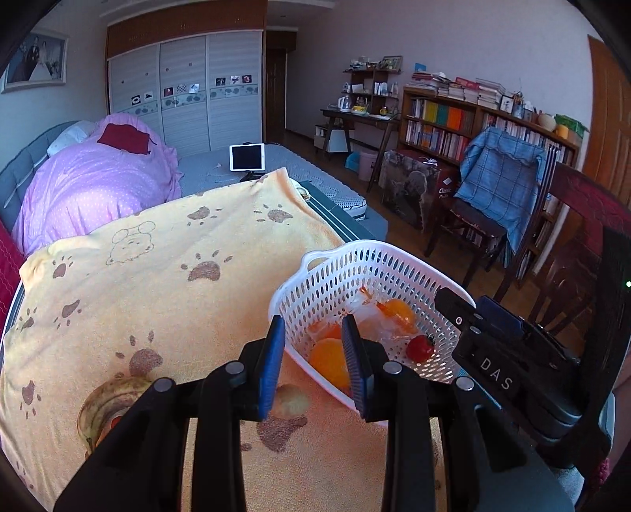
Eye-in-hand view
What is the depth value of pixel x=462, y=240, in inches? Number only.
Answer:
54.8
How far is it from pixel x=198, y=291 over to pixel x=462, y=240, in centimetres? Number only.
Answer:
160.1
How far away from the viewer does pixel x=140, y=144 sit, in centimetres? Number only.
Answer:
127.7
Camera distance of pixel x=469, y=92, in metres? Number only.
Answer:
1.185
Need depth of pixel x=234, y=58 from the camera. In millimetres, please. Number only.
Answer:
2433
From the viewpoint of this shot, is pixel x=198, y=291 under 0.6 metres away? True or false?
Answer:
true
